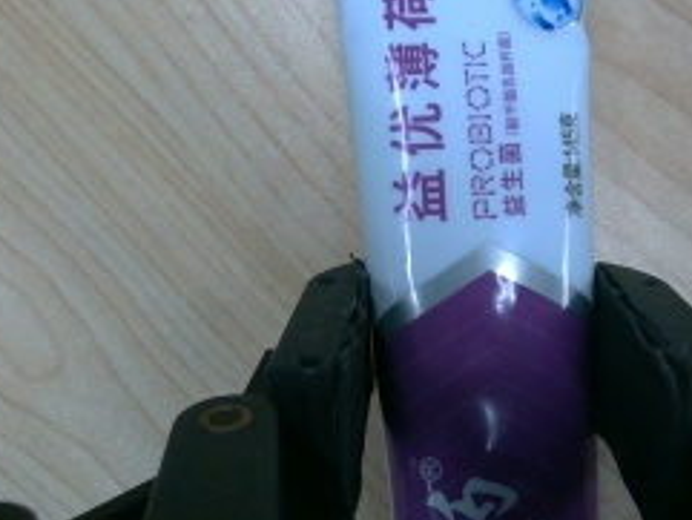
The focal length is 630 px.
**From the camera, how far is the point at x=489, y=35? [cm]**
9.5

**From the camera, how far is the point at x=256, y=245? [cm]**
11.6

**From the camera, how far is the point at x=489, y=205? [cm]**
9.3

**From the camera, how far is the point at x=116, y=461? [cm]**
12.0

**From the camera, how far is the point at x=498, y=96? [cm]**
9.3

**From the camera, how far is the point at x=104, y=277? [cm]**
12.0

